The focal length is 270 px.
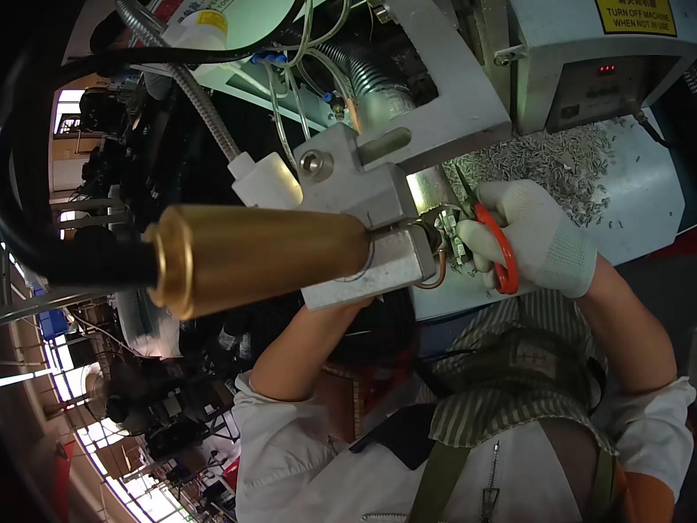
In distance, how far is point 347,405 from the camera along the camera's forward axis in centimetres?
70.5

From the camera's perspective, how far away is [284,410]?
0.894 feet

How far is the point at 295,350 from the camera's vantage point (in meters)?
0.271

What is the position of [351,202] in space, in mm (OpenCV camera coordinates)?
(1, -16, 72)

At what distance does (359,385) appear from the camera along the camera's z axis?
26.61 inches

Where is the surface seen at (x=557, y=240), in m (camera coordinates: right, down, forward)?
(0.139, -0.015, 0.138)

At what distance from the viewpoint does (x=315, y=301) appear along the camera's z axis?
0.244 metres

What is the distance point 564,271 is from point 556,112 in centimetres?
14.4

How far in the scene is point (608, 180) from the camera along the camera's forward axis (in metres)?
0.156

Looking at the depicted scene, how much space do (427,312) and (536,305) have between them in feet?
0.787

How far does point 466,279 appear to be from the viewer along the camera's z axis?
250 millimetres

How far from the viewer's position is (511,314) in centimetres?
37.3

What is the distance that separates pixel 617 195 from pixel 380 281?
0.833 ft

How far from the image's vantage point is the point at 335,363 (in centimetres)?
68.9

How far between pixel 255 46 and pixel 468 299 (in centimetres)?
26.8

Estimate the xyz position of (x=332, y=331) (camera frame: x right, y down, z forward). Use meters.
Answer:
(-0.017, 0.069, 0.262)
